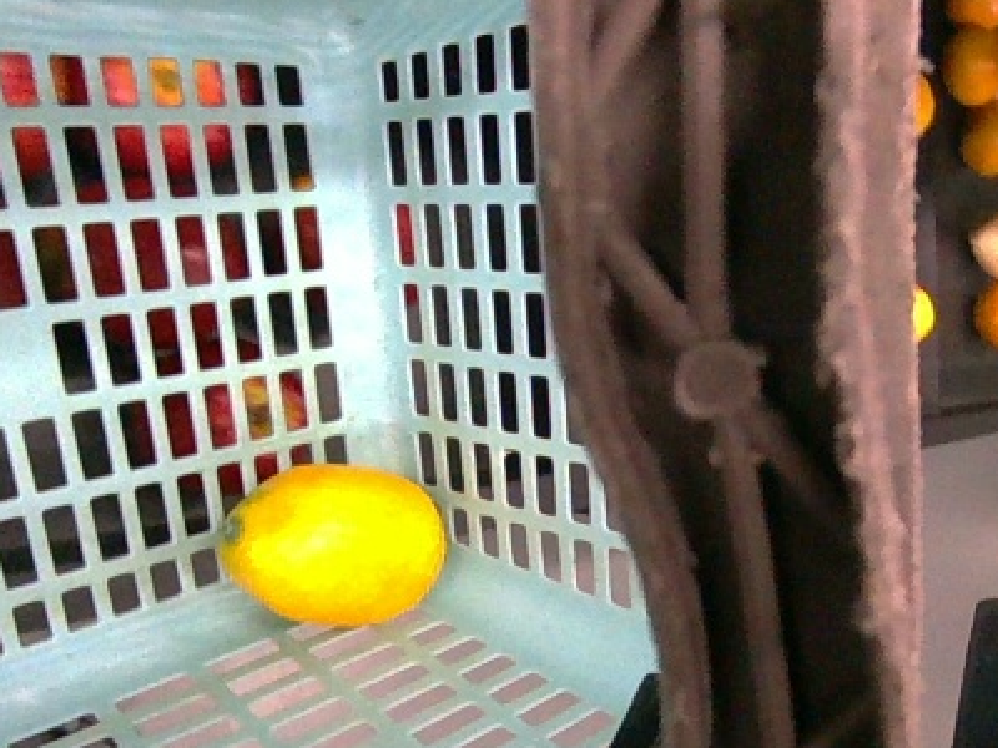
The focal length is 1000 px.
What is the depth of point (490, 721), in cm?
31.0
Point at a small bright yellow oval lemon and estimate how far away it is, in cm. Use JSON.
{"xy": [340, 547], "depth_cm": 32.8}
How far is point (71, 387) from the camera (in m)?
0.298
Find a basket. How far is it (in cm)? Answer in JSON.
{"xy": [190, 230], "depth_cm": 31.8}
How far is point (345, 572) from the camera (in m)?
0.330
